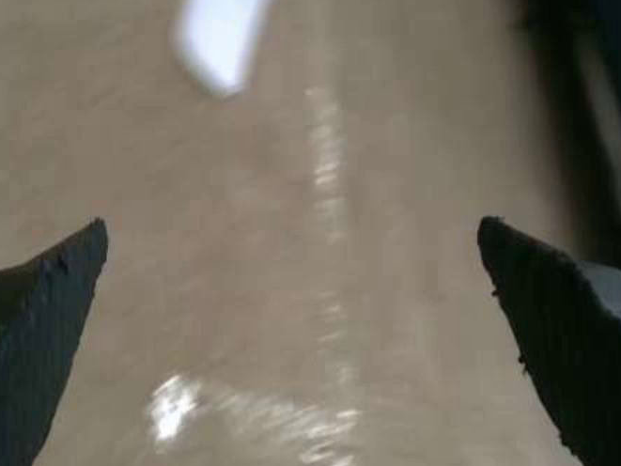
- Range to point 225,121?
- 17.0in.
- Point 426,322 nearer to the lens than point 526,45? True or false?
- true
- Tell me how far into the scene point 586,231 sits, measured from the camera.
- 51.0in from the camera.
